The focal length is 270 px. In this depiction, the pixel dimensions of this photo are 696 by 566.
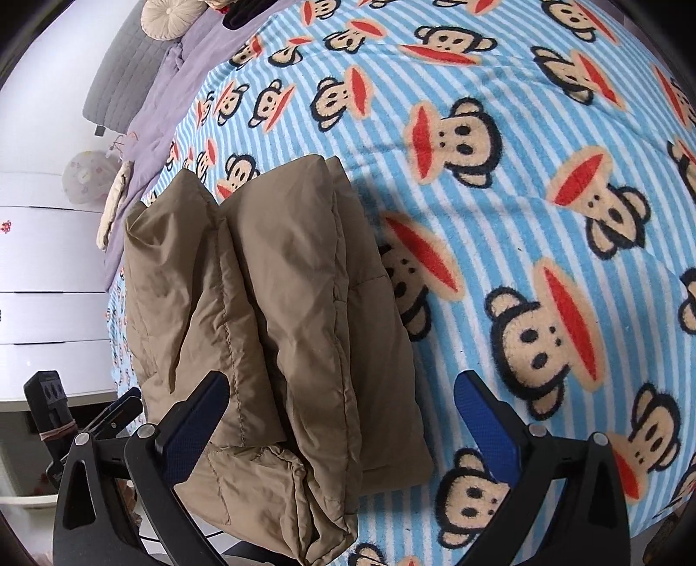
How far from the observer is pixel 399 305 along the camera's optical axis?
179 mm

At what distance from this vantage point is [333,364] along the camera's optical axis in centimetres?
11.2

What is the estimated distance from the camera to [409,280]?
174mm

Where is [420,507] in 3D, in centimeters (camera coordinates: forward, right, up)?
(15.4, 6.1, -16.3)

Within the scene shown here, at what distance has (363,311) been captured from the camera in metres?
0.14

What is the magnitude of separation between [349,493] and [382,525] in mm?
130

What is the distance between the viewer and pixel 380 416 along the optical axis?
136 mm

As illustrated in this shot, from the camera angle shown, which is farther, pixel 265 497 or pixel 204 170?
pixel 204 170

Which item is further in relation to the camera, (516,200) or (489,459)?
(516,200)

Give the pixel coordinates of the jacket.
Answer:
(279, 314)

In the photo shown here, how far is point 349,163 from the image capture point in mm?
201

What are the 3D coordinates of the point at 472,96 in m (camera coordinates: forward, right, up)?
(0.136, 0.095, 0.147)

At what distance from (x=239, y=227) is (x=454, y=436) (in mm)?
184

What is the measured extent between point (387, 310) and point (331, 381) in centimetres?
5.5

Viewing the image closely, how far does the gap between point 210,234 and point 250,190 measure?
35 mm

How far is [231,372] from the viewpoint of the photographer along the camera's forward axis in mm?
118

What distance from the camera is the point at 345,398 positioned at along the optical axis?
112 mm

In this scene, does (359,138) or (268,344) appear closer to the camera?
(268,344)
